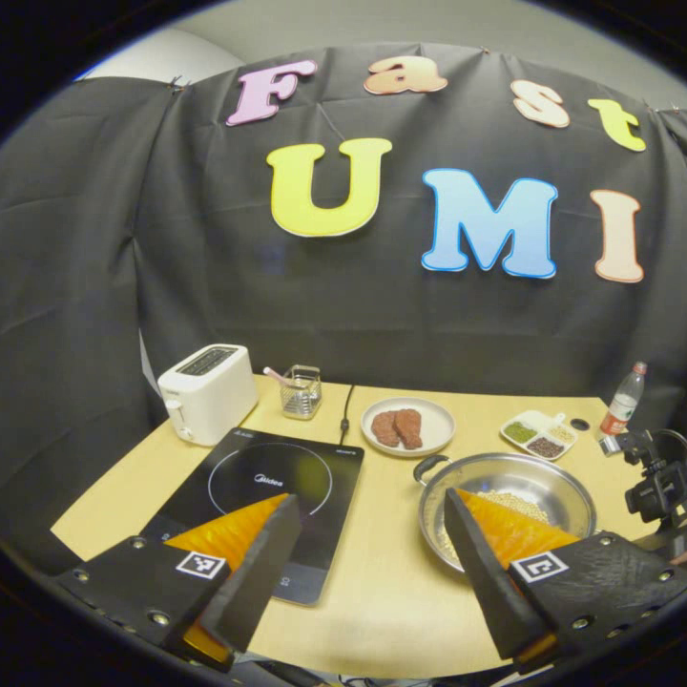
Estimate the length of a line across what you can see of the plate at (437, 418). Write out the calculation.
Actual size ≈ 21.8 cm
Edges: (361, 426), (454, 426)
Apparent size = 454 - 361 = 93 px
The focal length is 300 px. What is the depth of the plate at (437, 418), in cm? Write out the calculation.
Distance from the camera = focal length × actual size / apparent size = 300 × 21.8 / 93 = 70.3 cm
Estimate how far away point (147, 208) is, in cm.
75.2
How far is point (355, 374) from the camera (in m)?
0.909
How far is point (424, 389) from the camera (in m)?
0.901
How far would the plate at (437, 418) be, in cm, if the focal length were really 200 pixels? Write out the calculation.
Distance from the camera = focal length × actual size / apparent size = 200 × 21.8 / 93 = 46.9 cm
